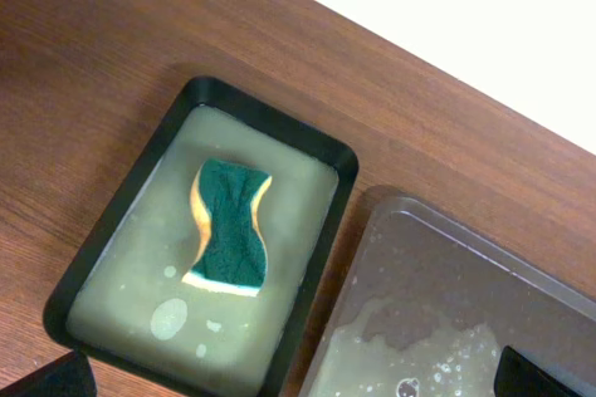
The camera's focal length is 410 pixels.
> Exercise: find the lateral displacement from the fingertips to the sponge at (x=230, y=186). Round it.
Looks like 6 centimetres left.
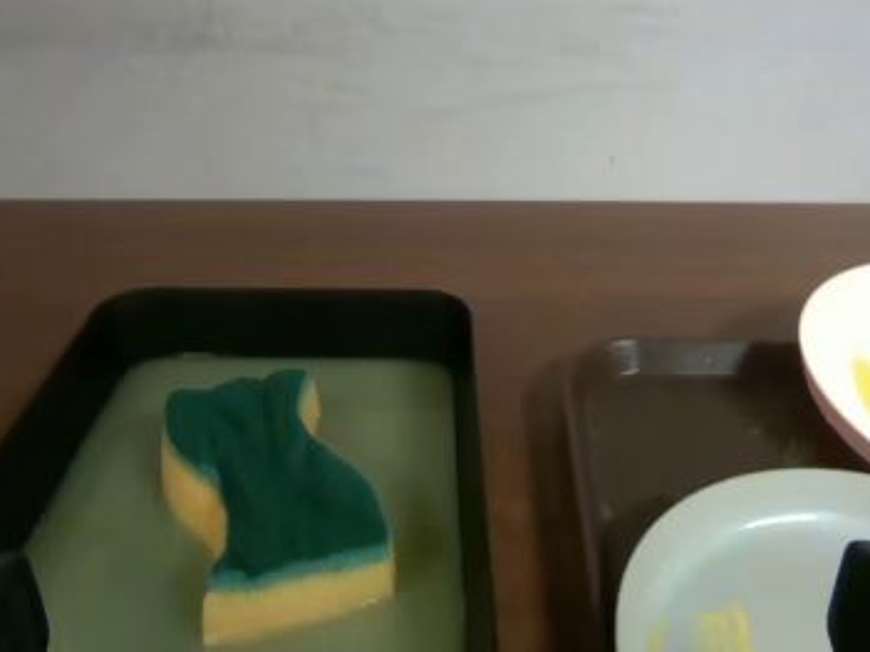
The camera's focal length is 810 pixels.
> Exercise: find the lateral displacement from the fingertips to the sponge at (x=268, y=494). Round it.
Looks like 6 centimetres left.
